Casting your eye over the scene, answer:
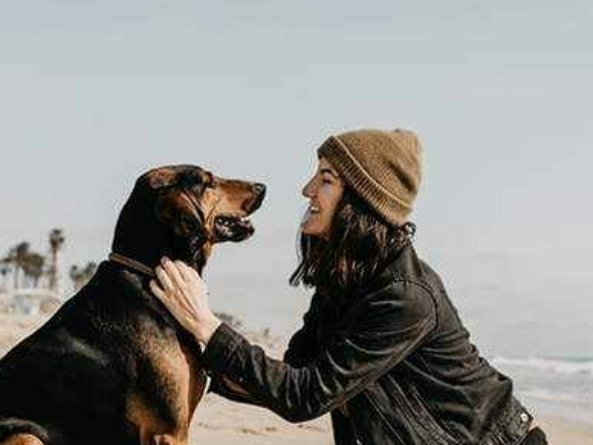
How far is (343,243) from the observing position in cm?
398

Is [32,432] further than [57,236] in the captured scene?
No

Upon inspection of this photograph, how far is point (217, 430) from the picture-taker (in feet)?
30.6

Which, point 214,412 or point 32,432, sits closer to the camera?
point 32,432

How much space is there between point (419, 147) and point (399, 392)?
2.89 feet

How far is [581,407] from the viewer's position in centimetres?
1906

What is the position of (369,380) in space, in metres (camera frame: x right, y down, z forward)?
(0.25, 0.54, 3.85)

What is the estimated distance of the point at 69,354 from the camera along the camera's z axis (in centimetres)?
395

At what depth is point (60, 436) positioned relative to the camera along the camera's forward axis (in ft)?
13.0

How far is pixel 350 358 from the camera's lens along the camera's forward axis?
382cm

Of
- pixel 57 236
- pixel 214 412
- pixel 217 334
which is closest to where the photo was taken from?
pixel 217 334

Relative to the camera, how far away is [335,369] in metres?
3.81

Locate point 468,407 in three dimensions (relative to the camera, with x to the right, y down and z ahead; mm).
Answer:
(623, 672, 4033)

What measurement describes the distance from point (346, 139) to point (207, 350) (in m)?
0.88

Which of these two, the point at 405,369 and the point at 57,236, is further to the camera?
the point at 57,236

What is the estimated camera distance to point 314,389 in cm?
378

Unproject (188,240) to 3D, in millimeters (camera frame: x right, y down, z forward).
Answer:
(-379, 66, 4030)

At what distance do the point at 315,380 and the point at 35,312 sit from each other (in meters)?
34.0

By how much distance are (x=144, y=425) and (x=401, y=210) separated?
116 centimetres

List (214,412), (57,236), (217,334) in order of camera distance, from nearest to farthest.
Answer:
(217,334), (214,412), (57,236)

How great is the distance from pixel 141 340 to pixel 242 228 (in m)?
0.58

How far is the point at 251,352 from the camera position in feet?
12.4

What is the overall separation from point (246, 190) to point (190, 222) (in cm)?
27
